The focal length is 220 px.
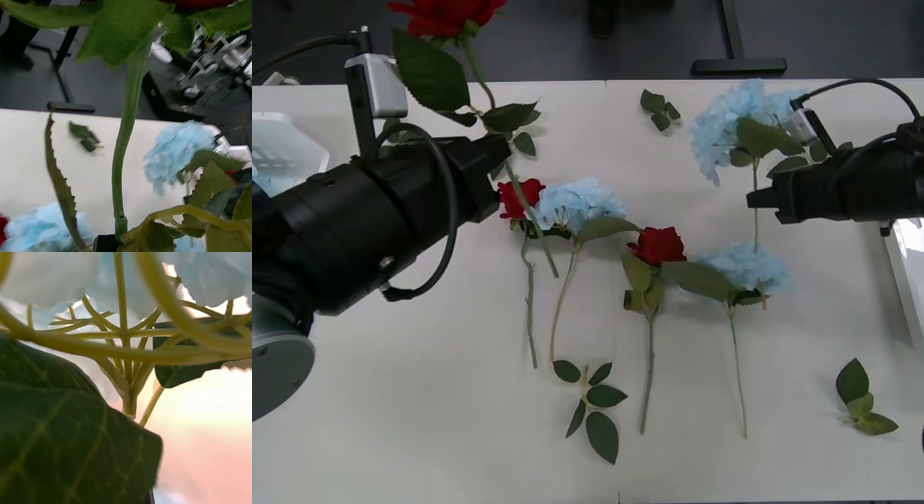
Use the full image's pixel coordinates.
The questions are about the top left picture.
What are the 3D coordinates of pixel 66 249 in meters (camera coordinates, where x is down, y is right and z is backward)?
(0.191, -0.092, -0.333)

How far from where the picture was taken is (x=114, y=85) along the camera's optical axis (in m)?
2.35

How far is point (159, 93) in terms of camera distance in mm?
2428

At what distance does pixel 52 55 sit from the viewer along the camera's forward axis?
203.6 centimetres

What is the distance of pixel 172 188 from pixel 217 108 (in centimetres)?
323.7

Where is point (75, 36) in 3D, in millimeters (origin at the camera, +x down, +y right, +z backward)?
(-1030, -580, -2559)

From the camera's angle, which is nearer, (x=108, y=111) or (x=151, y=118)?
(x=108, y=111)

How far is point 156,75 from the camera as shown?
2652 millimetres

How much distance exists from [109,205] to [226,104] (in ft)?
12.98

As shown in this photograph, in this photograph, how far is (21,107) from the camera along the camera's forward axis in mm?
1500

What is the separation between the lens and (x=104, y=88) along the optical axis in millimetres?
2205

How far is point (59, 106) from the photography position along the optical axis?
1.66 meters

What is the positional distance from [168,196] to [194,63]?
214.8cm

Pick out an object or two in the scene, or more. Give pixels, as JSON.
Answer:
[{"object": "stem", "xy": [125, 143]}]

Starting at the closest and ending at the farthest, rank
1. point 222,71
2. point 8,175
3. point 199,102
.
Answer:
point 8,175, point 199,102, point 222,71

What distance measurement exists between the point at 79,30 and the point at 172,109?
150.4 centimetres

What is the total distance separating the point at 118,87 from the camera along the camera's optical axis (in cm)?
237.2

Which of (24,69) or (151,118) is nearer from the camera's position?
(24,69)
